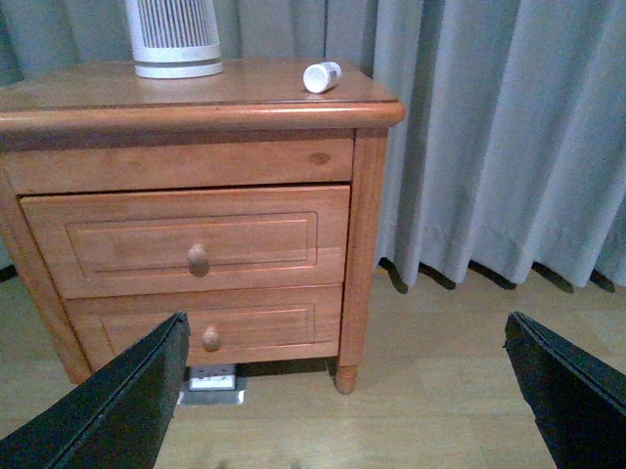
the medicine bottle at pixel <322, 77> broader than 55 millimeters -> No
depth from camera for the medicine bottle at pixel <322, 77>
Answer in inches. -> 16.8 inches
